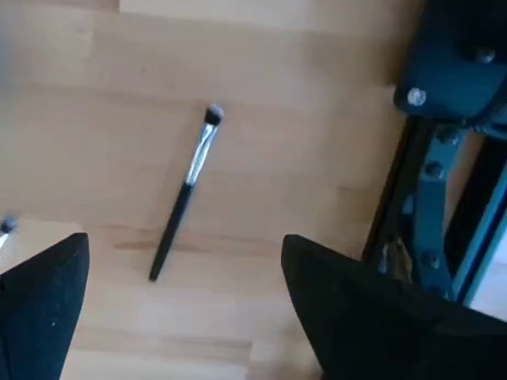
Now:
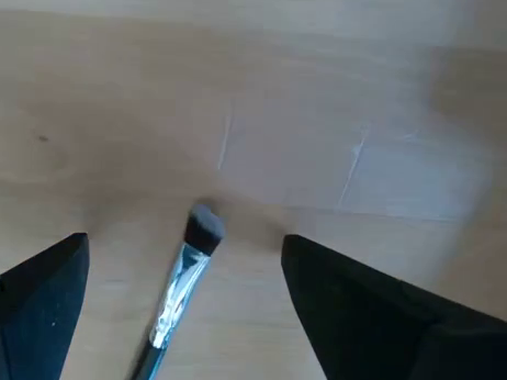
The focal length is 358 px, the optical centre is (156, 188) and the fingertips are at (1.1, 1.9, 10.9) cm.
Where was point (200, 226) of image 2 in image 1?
[212, 114]
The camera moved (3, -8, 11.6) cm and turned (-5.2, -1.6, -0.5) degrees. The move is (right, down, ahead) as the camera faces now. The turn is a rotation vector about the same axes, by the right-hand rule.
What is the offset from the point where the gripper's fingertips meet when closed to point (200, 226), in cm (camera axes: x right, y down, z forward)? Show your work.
In image 1: (212, 114)
Lens distortion: small
Without the rotation = (212, 114) rotated by (5.2, 1.6, 0.5) degrees = (225, 79)
Parallax in y = 79 - 226 = -147 px
Pixels from centre = 79 - 188 = -109 px
Depth = (focal length × move down - pixels from centre × move ahead) / parallax = (358 × (-8) - (-109) × 11.6) / (-147) = (-2864 - (-1264.4)) / (-147) = -1599.6 / (-147) = 10.9 cm
Right of the camera = (x - centre x) × depth / focal length = (200 - 156) × 10.9 / 358 = 1.3 cm
Down from the camera = (y - centre y) × depth / focal length = (226 - 188) × 10.9 / 358 = 1.2 cm
From the fingertips = (right, down, depth) - fingertips = (1.3, 1.2, 10.9) - (1.1, 1.9, 10.9) = (0.2, -0.7, 0.0) cm
Between the fingers? yes
